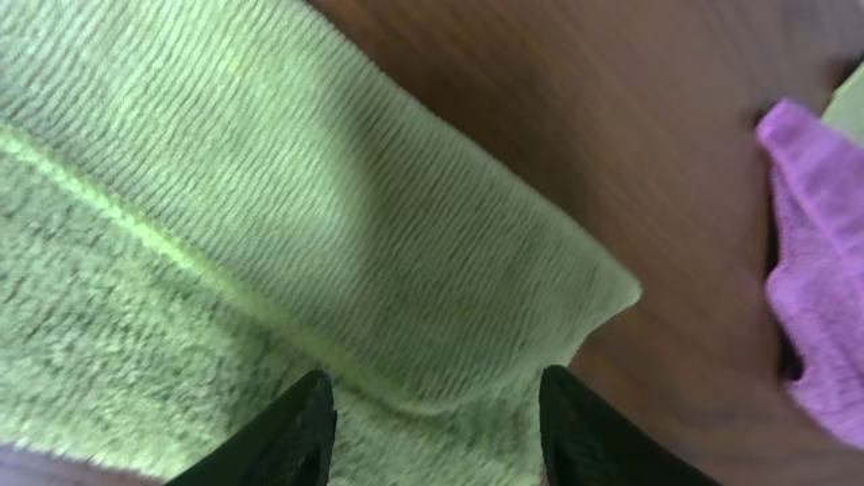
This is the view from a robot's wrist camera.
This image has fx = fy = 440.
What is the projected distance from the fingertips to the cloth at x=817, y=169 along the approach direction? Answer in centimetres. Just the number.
16.9
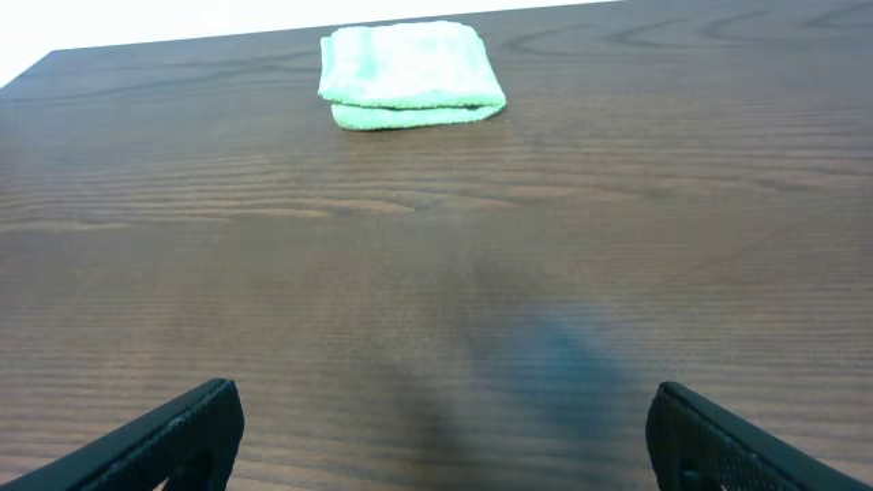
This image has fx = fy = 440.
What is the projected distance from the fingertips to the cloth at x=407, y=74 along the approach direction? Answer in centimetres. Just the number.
34.1
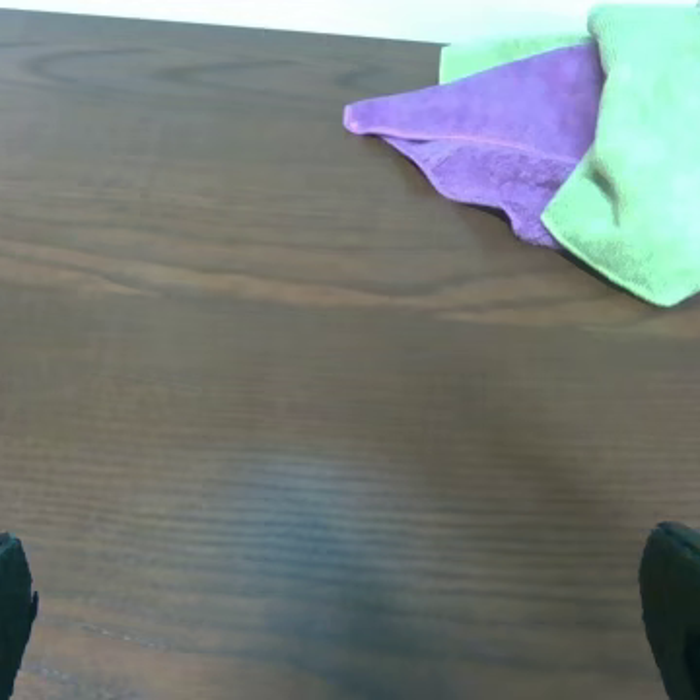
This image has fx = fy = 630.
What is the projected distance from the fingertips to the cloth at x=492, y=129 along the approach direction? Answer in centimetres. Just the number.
33.8
